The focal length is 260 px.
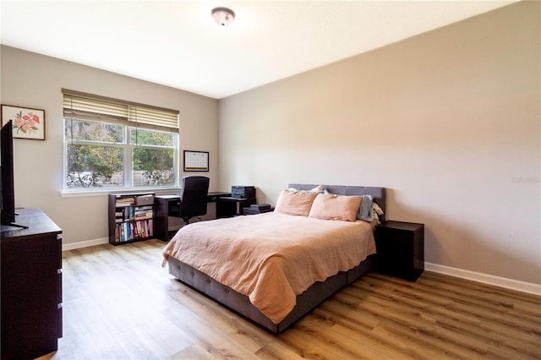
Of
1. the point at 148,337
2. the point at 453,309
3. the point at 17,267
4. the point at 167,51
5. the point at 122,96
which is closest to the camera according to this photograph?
the point at 17,267

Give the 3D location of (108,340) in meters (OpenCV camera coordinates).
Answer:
(-1.13, 1.12, 1.83)

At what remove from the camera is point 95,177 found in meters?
4.21

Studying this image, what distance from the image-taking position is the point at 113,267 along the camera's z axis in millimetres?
3203

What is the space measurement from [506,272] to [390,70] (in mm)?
2599

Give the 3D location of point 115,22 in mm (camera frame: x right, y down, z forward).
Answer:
(-1674, -1702, 2820)

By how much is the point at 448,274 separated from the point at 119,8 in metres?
4.51

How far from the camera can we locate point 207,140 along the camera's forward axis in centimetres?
570

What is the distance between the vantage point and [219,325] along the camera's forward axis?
78.9 inches

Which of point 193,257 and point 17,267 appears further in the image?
point 193,257

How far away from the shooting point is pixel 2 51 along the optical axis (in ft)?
11.0

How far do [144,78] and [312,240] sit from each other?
4085mm

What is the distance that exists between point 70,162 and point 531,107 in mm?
5750

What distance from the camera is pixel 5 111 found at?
3.36 metres

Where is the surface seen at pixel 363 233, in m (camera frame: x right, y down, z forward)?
(1.03, 0.59, 2.89)

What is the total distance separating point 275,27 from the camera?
291 cm

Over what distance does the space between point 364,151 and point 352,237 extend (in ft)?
4.63

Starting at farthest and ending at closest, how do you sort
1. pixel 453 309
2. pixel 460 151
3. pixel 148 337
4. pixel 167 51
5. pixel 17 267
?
1. pixel 167 51
2. pixel 460 151
3. pixel 453 309
4. pixel 148 337
5. pixel 17 267

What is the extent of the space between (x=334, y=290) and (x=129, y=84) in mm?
4497

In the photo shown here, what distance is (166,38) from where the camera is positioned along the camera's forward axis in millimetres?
3150

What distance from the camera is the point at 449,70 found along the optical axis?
2945mm

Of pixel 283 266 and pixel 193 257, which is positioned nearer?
pixel 283 266

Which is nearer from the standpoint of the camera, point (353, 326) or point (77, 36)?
point (353, 326)
